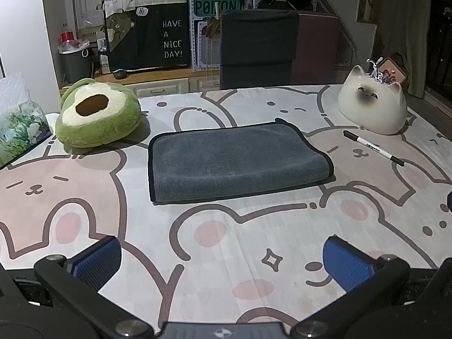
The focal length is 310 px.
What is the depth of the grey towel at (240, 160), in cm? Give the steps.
Real size: about 29.6 cm
Edges: (147, 172), (319, 150)
Size in the image = sqrt((319 - 147)^2 + (172 - 150)^2) = 173 px
Depth = focal length * real size / size in the image = 310 * 29.6 / 173 = 53.0 cm
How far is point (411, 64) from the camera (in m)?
2.521
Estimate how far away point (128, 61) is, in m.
2.086
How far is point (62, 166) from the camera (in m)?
0.516
